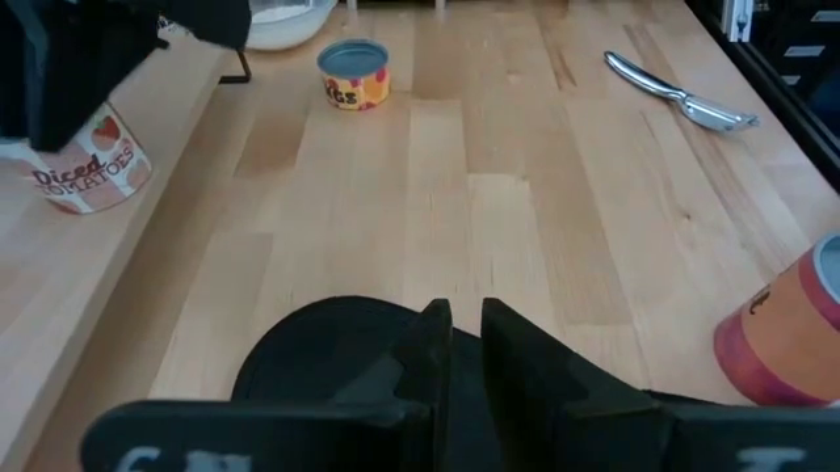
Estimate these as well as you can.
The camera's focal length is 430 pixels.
Operator: Tell me whether the blue-topped can sits left of the fingers.
Robot: Yes.
Operator: Depth to the blue-topped can, please.
Robot: Maybe 36.7 centimeters.
Operator: need the TCP aimed at the blue-topped can, camera frame up or down?
Robot: Shift up, then it points at the blue-topped can.
